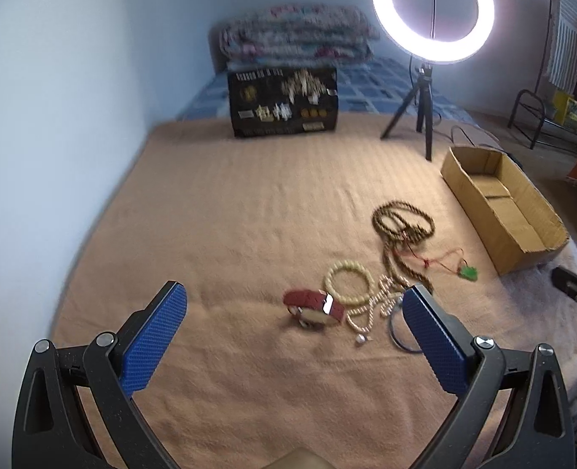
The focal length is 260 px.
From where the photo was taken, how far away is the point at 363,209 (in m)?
0.387

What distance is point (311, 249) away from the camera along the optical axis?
13.42 inches

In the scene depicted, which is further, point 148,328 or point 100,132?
point 100,132

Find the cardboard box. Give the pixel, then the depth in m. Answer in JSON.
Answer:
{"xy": [506, 209], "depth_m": 0.364}

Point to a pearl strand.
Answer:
(369, 314)

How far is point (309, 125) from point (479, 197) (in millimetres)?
378

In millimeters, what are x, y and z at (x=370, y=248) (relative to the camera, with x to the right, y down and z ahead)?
(109, 20, 337)

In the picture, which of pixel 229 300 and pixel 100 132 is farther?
pixel 100 132

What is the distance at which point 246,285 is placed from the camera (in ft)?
1.012

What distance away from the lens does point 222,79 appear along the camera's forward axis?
987mm

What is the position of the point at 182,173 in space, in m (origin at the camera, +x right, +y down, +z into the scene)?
(-0.204, -0.114, 0.460)

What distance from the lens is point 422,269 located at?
30.9cm

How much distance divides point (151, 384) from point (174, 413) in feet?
0.139

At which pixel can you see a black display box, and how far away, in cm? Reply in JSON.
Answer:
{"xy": [283, 103], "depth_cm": 49.8}

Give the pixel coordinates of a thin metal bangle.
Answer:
(397, 335)

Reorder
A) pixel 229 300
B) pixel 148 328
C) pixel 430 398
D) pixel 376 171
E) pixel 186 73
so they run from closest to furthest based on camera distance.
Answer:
pixel 148 328, pixel 430 398, pixel 229 300, pixel 376 171, pixel 186 73

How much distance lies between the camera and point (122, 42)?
364 mm

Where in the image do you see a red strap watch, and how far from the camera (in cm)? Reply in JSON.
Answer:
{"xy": [312, 309], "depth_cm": 23.9}

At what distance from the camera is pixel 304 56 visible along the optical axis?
987 millimetres

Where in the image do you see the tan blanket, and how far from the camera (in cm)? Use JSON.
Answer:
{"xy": [228, 207], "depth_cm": 39.7}

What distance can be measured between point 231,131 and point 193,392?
0.533 meters

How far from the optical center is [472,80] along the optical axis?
1356mm

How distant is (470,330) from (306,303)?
0.210 metres
